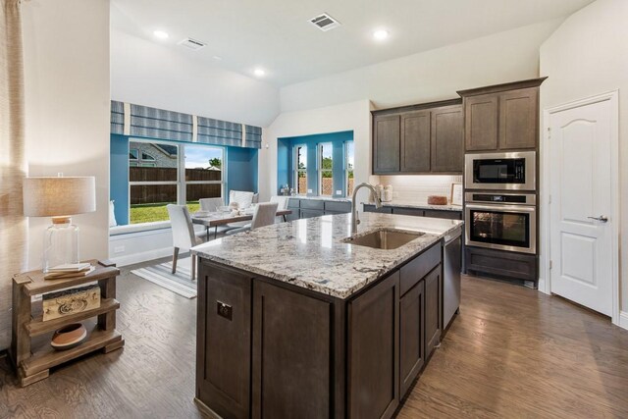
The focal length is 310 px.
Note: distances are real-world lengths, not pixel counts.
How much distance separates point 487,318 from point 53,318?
366 centimetres

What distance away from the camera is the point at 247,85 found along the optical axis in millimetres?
5824

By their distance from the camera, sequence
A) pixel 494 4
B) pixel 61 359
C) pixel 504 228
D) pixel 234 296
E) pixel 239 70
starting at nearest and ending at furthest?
1. pixel 234 296
2. pixel 61 359
3. pixel 494 4
4. pixel 504 228
5. pixel 239 70

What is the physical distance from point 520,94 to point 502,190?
119cm

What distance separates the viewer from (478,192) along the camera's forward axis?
165 inches

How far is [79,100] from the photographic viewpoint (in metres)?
2.80

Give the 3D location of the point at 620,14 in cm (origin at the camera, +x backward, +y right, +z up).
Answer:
(-281, 276, 176)

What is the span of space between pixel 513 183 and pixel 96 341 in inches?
183

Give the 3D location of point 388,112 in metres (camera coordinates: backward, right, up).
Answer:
(-5.39, 1.28, 1.68)

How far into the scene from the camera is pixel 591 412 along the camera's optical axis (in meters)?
1.82

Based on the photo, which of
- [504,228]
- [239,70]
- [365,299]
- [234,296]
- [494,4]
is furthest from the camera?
[239,70]

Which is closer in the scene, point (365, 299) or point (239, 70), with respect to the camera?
point (365, 299)

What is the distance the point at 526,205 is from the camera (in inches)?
152

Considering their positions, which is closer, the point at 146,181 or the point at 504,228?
the point at 504,228

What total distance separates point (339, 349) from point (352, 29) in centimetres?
376

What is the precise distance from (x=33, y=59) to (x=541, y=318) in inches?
200

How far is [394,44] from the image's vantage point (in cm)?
420

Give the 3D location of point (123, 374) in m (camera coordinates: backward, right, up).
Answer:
(-2.17, -1.33, -1.15)

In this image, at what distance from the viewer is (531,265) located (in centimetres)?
388

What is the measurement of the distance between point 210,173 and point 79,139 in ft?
12.9

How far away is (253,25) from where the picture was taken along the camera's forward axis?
3682 millimetres

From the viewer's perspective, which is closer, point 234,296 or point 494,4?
point 234,296

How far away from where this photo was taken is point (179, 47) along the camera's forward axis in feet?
14.4
